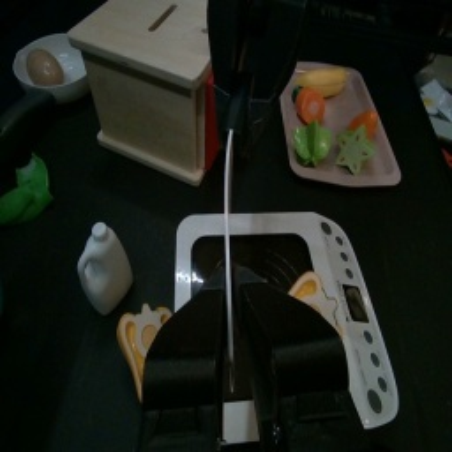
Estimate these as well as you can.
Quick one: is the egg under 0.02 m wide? no
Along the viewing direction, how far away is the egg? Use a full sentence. Looking through the camera, the egg is about 0.393 m away.
